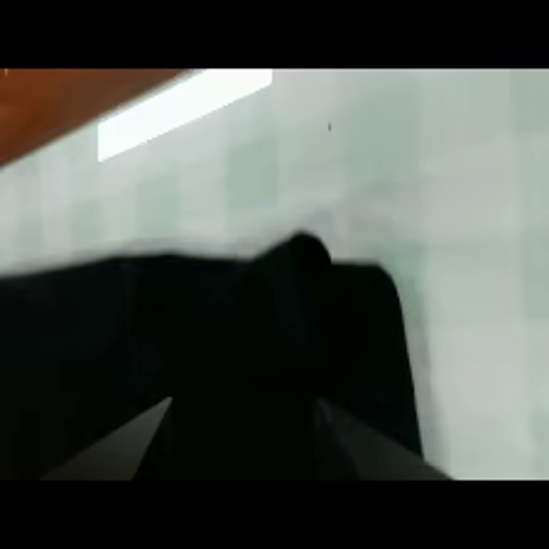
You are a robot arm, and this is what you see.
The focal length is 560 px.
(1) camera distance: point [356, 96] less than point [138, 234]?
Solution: yes
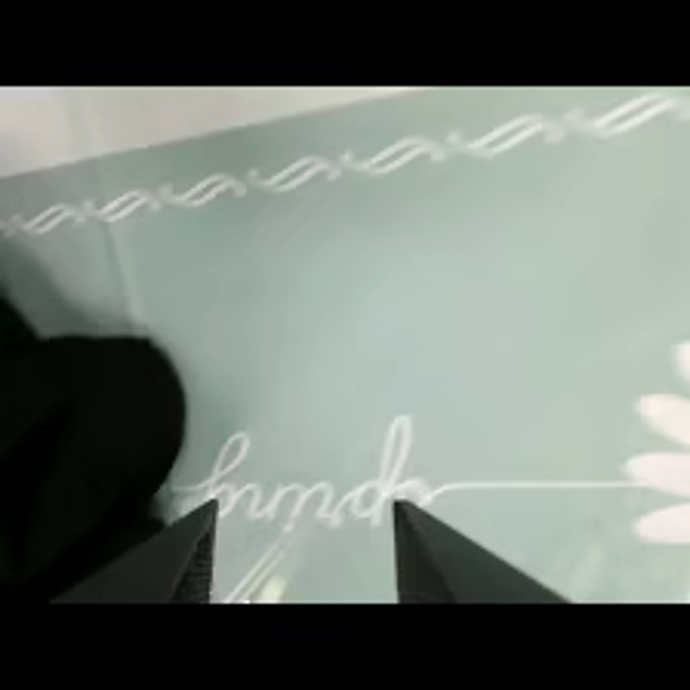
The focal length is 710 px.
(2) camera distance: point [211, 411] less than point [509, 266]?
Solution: no
